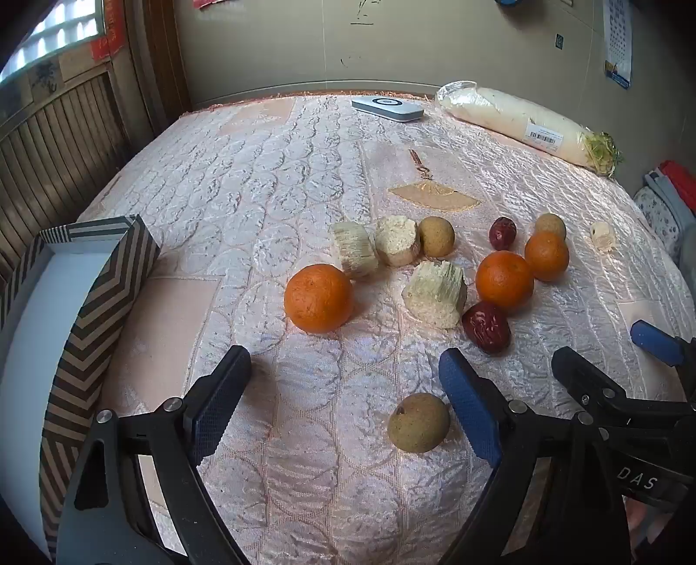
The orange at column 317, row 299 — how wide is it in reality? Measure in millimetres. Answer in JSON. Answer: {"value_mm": 30}
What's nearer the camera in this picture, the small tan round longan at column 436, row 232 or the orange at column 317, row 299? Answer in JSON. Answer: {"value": "orange"}
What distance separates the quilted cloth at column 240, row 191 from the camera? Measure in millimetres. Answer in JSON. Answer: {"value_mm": 202}
